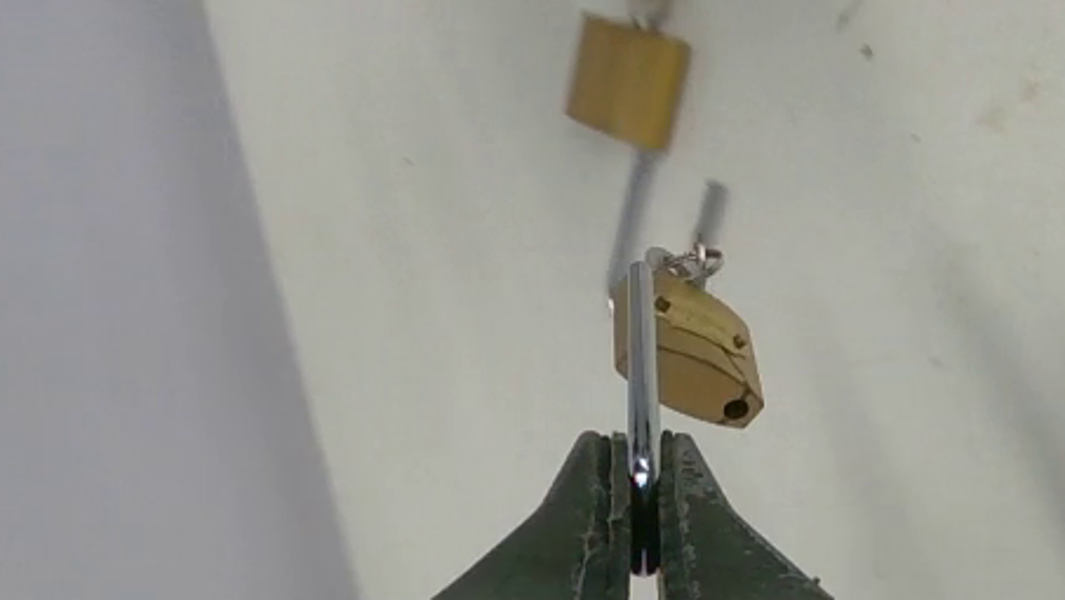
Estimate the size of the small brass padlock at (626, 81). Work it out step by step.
Actual size ≈ 4.5 cm
Edges: (614, 137), (639, 29)
Size in the image = √((639 − 614)² + (137 − 29)²) = 111 px
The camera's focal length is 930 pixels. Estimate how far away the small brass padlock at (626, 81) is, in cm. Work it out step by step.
Depth = focal length × actual size ÷ size in the image = 930 × 4.5 ÷ 111 = 37.7 cm
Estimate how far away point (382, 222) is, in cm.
55.0
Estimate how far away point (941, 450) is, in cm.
31.5
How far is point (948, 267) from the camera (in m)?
0.308
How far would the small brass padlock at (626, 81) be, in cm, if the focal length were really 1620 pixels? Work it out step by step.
Depth = focal length × actual size ÷ size in the image = 1620 × 4.5 ÷ 111 = 65.7 cm
